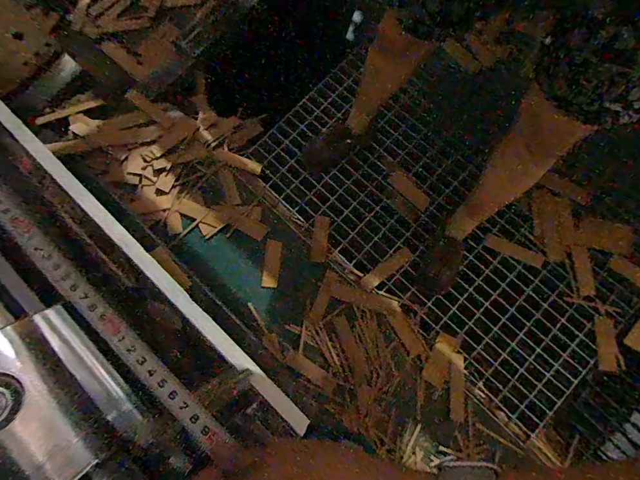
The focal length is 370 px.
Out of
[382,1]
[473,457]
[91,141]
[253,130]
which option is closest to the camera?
[473,457]

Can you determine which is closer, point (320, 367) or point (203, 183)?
point (320, 367)

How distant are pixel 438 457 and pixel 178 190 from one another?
990 millimetres

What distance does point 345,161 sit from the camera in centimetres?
107.8

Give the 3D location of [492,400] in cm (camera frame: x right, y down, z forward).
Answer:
(43.9, 40.8, 94.5)

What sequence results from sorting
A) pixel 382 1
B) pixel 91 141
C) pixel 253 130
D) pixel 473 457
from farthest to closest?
pixel 382 1, pixel 253 130, pixel 91 141, pixel 473 457

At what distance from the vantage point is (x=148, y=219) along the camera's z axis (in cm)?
105.5

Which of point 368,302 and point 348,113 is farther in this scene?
point 348,113

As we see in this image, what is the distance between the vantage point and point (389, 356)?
0.98 m

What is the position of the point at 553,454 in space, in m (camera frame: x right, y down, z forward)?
(0.546, 0.503, 0.872)

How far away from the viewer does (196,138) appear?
1.13m

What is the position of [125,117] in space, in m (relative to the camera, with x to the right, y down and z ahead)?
(-0.560, -0.354, 1.073)

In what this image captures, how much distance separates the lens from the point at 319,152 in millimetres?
1103

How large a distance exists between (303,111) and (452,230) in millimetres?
548

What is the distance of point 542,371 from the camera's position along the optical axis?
0.96 metres

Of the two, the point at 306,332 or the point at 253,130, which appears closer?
the point at 306,332

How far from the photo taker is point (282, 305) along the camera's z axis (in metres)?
1.01

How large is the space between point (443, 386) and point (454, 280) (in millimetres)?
272

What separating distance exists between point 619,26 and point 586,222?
2.103 ft

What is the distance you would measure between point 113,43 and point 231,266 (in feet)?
2.58

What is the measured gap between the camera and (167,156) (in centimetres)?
110.9

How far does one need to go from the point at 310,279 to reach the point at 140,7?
39.90 inches

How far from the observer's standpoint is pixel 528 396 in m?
0.94
